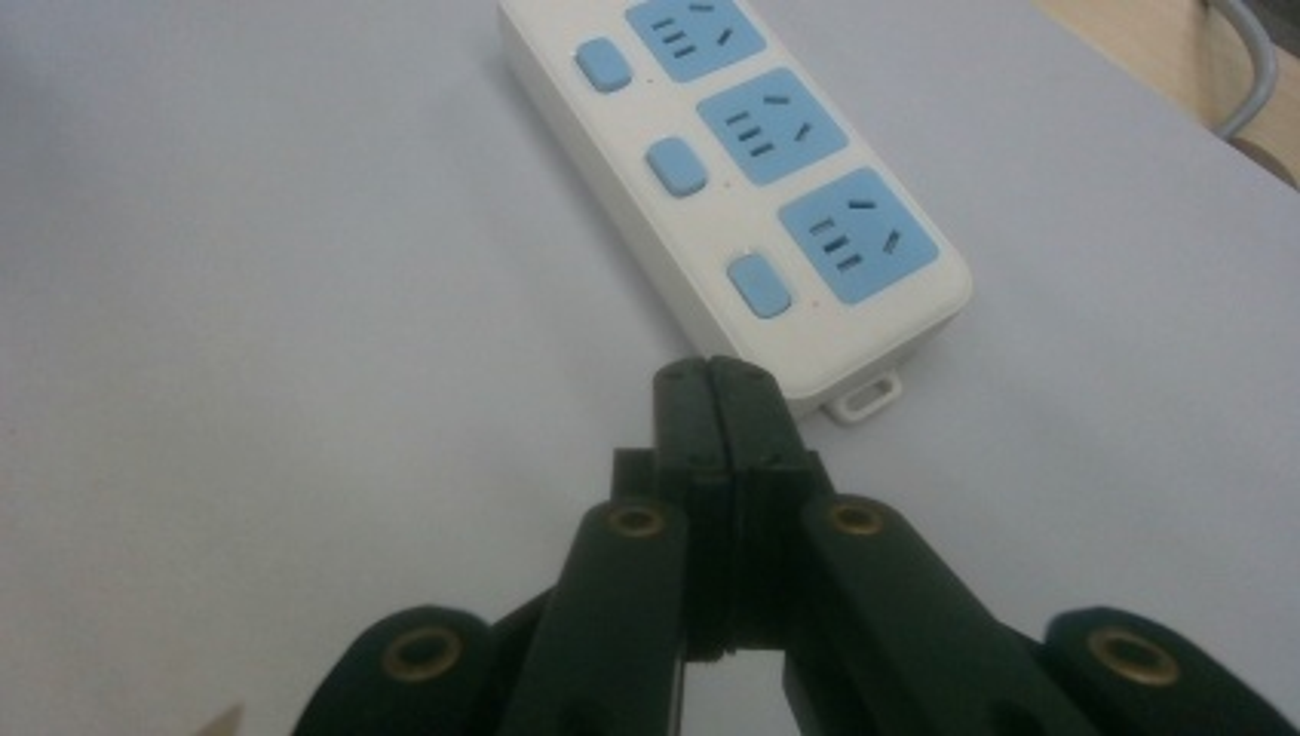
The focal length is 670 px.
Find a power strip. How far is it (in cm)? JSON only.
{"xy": [804, 268], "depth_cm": 17.8}
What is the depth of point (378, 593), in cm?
17.0
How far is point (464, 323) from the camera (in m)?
0.198
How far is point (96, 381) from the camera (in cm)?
18.5
